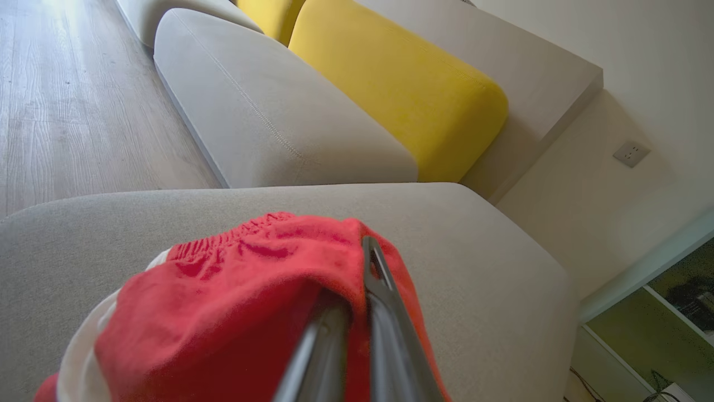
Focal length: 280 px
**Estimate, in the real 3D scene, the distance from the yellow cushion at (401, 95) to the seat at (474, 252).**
27.8 inches

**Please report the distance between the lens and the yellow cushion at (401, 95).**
40.6 inches

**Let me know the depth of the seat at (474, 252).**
20.8 inches

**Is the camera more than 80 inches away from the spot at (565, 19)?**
no

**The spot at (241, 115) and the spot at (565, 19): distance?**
57.8 inches

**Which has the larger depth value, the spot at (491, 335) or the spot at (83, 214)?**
the spot at (491, 335)

